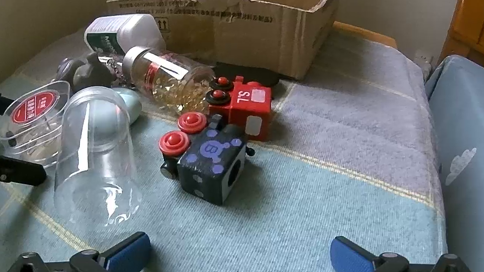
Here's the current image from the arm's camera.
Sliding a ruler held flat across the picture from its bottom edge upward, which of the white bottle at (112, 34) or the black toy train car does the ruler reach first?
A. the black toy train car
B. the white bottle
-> A. the black toy train car
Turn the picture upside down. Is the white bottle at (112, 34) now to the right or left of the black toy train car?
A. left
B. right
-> B. right
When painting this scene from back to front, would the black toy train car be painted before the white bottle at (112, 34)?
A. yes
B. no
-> B. no
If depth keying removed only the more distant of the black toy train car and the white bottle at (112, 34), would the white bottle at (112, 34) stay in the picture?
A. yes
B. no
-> B. no
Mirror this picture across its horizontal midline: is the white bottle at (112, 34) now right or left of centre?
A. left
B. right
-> A. left
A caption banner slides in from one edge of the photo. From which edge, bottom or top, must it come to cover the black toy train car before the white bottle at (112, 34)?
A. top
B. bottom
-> B. bottom
